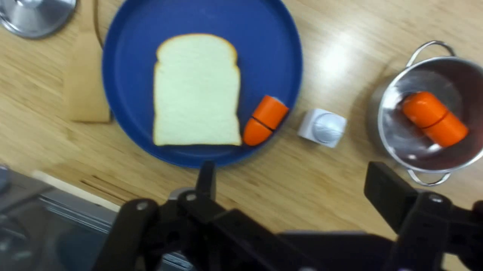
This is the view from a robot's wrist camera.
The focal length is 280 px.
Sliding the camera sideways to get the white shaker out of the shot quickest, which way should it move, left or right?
left
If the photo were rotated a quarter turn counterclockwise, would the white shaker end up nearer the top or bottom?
top
